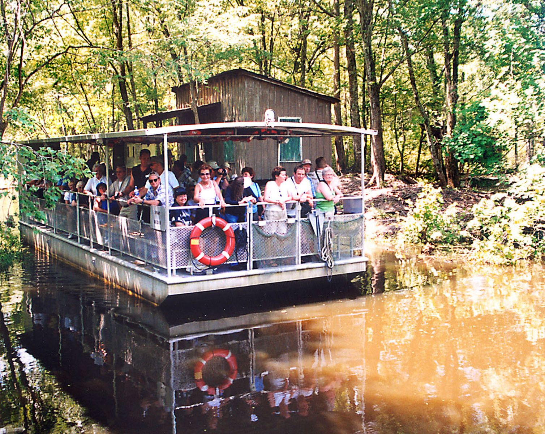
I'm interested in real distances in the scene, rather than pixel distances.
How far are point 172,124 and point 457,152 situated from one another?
15395 millimetres

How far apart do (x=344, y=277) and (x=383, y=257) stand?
2.99 meters

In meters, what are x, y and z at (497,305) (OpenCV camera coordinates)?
(3.61, 1.42, 9.36)

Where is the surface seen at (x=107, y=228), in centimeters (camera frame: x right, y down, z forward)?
(-313, 22, 1112)

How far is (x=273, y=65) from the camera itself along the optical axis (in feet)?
93.7

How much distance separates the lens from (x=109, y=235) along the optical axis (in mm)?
11039

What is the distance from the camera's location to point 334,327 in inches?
336

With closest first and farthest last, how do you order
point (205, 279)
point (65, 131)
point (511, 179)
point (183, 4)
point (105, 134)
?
1. point (205, 279)
2. point (105, 134)
3. point (511, 179)
4. point (183, 4)
5. point (65, 131)

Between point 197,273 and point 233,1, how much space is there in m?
22.6

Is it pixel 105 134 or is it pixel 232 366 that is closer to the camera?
pixel 232 366

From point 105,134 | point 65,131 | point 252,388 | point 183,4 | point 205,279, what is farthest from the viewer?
point 65,131

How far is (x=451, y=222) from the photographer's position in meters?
14.2

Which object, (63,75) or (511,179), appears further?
(63,75)

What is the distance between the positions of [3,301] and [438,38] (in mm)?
17074

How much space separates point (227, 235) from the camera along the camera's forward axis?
30.0 feet

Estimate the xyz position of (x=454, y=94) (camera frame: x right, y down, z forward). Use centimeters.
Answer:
(638, -429, 2047)

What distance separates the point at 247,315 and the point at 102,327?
7.22 ft

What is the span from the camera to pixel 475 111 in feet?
57.9

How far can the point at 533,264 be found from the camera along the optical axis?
12.3 meters

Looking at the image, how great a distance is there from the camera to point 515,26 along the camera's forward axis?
48.8 ft

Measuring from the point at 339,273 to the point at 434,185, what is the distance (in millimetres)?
13397

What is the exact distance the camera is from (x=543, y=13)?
14.9 metres
